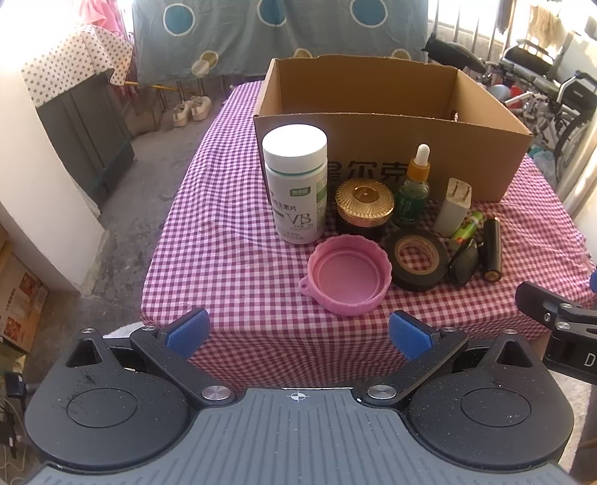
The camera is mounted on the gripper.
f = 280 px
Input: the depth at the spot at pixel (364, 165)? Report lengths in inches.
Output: Approximately 10.1 inches
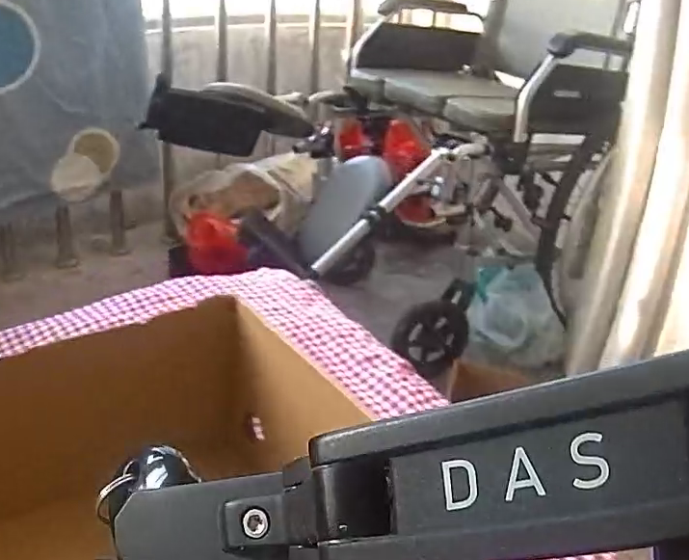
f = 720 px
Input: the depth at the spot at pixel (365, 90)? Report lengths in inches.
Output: Approximately 56.9 inches
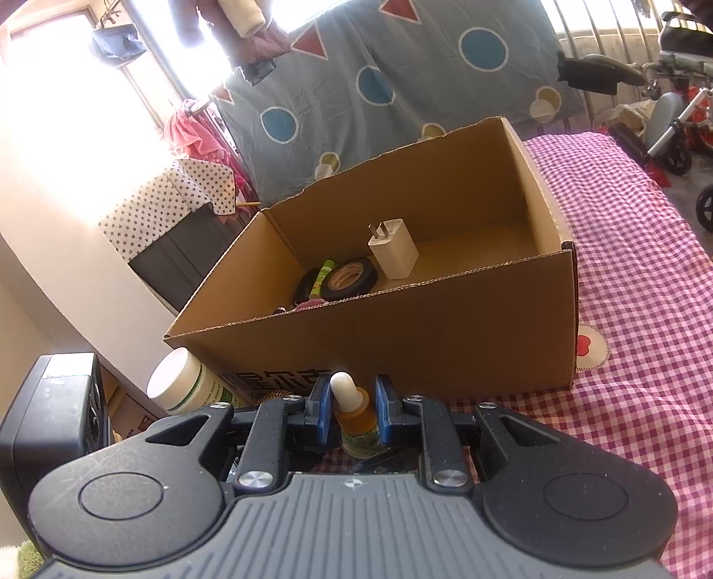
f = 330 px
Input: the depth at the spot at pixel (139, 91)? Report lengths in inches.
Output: Approximately 58.3 inches
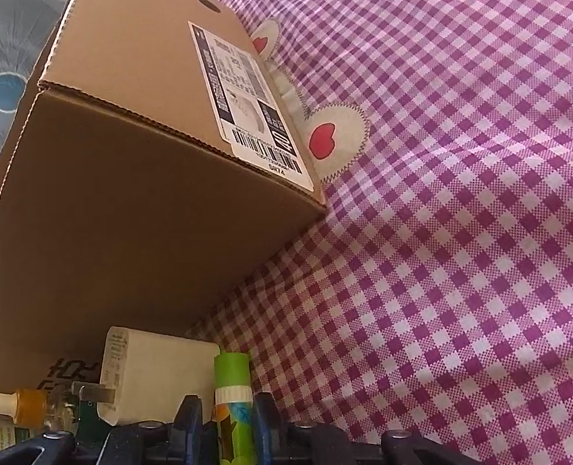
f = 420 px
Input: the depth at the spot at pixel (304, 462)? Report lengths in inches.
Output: Approximately 3.3 inches
